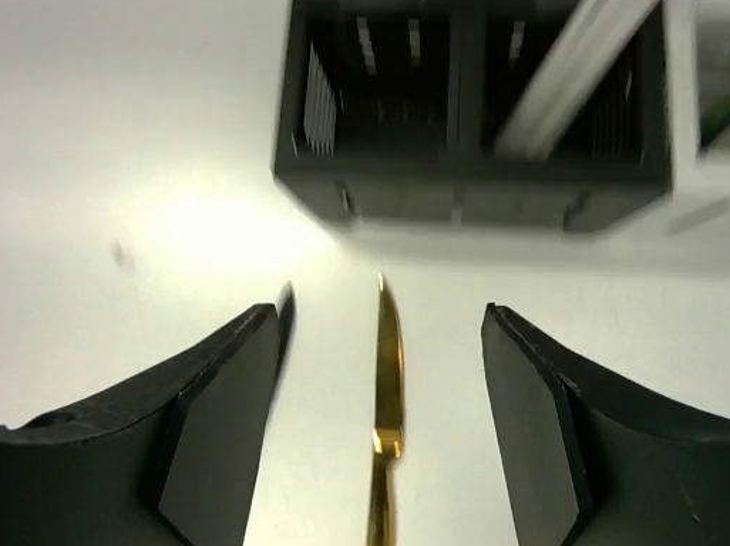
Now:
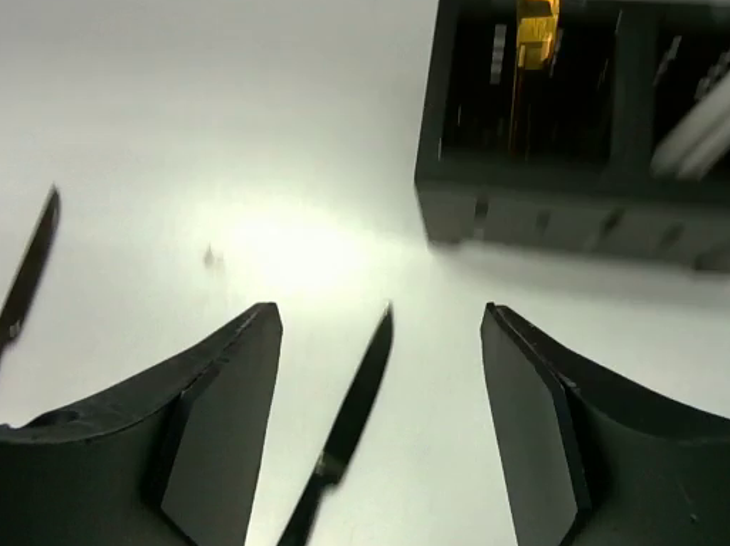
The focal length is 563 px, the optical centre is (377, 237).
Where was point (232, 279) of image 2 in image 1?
[142, 272]
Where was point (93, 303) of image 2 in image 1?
[10, 306]
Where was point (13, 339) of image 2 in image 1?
out of view
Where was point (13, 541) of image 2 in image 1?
on the gripper
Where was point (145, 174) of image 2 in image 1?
[50, 176]
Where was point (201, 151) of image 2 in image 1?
[102, 150]
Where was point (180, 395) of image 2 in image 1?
on the gripper
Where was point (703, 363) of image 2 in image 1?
[574, 315]
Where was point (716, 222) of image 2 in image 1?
[546, 196]
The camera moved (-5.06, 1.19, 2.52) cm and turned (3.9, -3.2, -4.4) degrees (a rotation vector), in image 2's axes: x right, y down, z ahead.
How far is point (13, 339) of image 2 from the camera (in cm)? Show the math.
Match in image 1: out of view, so can't triangulate
Depth ≈ 40.3 cm
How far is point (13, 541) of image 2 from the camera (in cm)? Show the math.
Match in image 1: it moves with the camera, so can't triangulate
Depth ≈ 5.0 cm
